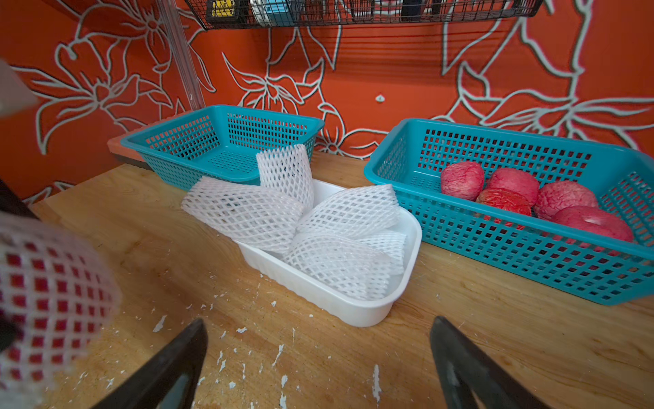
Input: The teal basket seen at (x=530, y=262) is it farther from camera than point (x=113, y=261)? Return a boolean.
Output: False
